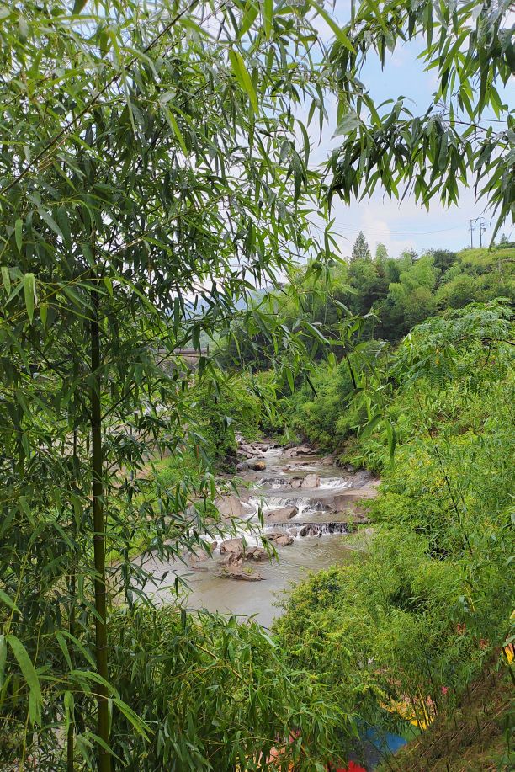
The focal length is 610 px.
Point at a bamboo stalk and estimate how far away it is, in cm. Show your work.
Position in the image: (98, 535)
Opposite edges: (94, 292), (104, 770)
Size in the image = sqrt((104 - 94)^2 + (770 - 292)^2) = 478 px
Real size ≈ 190.0 cm
Depth = focal length * real size / size in the image = 610 * 190.0 / 478 = 242.5 cm
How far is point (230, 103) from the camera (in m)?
2.25
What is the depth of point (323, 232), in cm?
241.0
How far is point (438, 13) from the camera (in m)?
2.22
